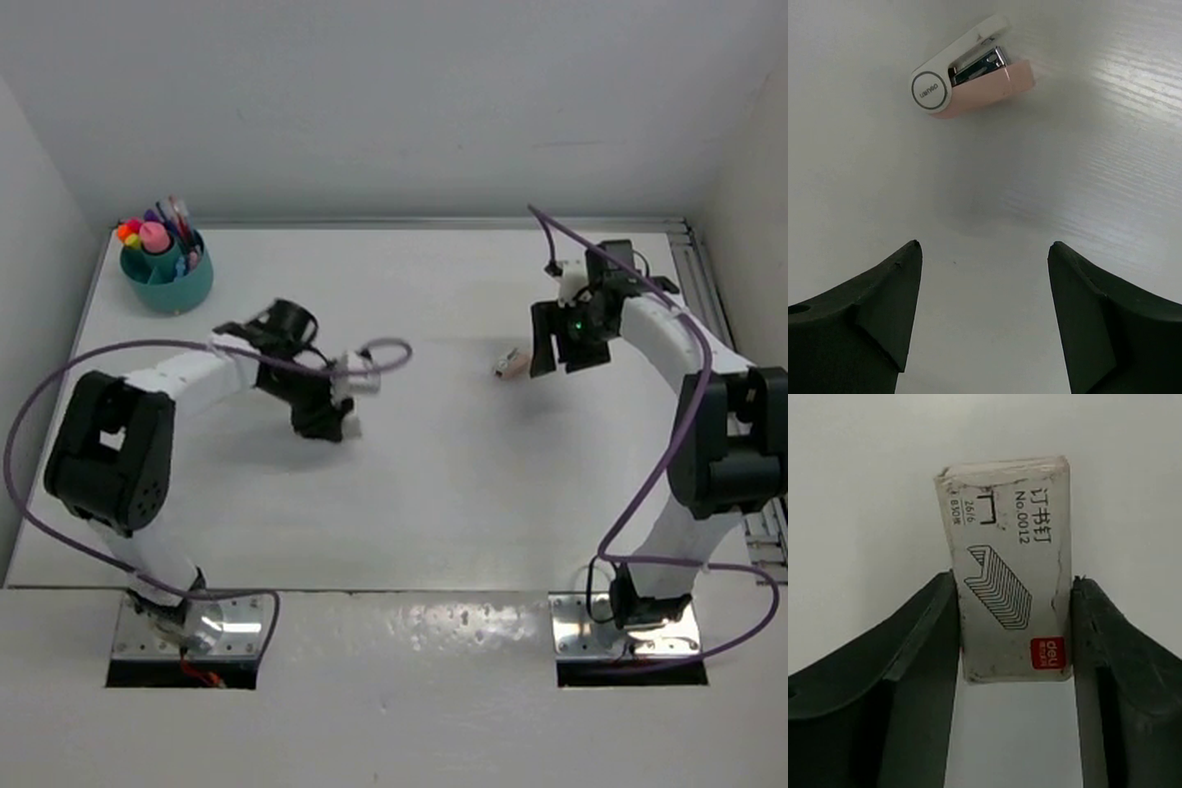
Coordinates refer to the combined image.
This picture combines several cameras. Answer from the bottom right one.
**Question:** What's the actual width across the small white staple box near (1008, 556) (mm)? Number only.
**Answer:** 27

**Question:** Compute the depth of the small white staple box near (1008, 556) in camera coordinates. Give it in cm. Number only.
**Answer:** 13.0

